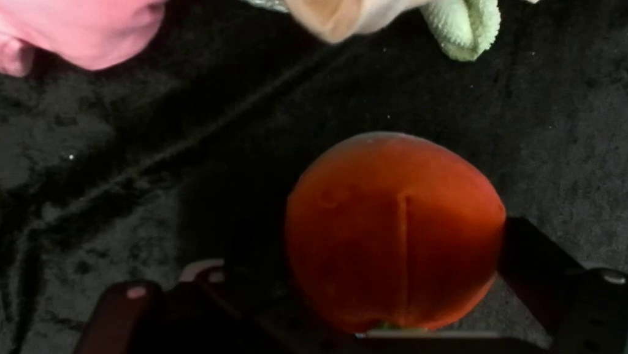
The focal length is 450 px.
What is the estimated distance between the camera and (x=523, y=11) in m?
0.203

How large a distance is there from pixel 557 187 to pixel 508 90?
2.27 inches

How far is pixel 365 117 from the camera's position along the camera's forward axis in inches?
7.78

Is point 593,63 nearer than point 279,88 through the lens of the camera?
No

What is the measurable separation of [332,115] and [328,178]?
2.24 inches

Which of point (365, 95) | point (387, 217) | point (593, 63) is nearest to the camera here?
point (387, 217)

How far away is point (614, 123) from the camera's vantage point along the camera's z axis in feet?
0.745

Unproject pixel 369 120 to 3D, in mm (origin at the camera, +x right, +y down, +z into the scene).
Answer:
(24, -25, 198)

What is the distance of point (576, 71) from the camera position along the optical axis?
216 millimetres

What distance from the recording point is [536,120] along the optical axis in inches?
8.54

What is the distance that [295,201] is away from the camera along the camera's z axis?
0.148 m

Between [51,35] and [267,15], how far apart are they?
0.078 m

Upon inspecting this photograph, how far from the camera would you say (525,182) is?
0.733ft

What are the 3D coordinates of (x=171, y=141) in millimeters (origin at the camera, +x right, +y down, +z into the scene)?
(-58, -15, 180)

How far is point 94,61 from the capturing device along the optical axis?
147 millimetres

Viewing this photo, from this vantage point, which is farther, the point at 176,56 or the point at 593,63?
the point at 593,63

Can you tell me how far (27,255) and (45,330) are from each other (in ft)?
0.112

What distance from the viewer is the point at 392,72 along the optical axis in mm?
196

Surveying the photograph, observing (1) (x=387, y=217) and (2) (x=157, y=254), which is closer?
(1) (x=387, y=217)

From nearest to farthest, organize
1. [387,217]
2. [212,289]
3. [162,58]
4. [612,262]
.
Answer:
[212,289] → [387,217] → [162,58] → [612,262]

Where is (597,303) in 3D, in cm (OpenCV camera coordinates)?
(6.2, 2.8, 10.1)

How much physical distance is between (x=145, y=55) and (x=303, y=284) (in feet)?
0.349
